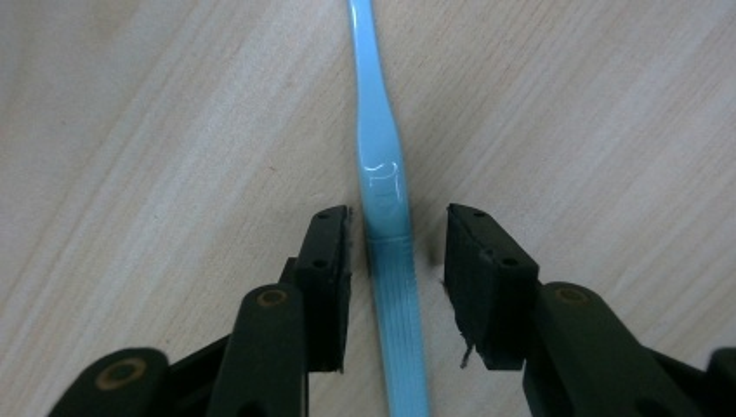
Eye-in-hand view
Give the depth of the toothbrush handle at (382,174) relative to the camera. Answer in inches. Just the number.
4.1
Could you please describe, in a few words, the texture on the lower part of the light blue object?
Fine lengthwise ridges
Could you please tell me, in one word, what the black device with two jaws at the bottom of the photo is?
Gripper
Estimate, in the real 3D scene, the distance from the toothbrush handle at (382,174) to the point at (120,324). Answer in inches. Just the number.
3.6
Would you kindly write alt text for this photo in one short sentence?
A slim light blue handle lies on a pale wooden surface between two black gripper jaws.
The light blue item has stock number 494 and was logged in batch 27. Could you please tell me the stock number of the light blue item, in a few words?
Stock number 494
